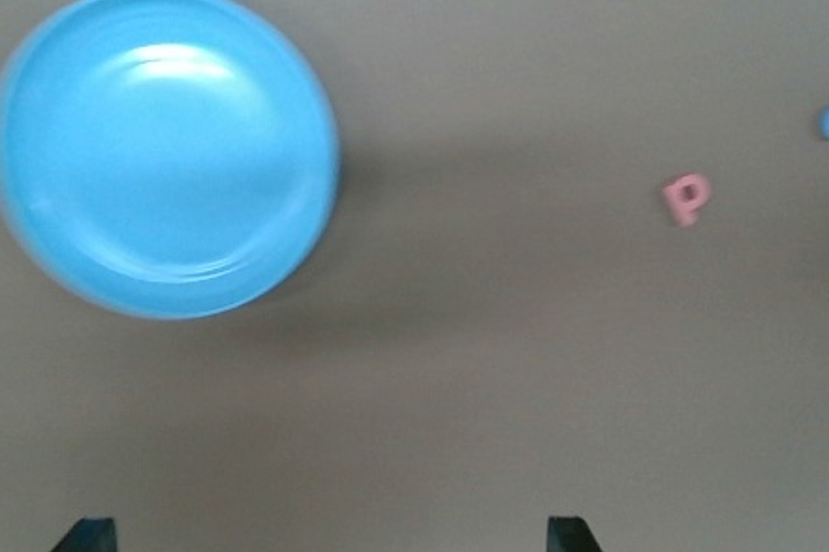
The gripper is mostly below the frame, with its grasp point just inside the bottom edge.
### Depth estimate for the blue plate at column 160, row 151, please. Answer in mm. Answer in JSON.
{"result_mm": 447}

### Is the blue plate at column 160, row 151 left or right of the gripper, and by how much, in mm? Answer in JSON. Count right as positive.
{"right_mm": -125}

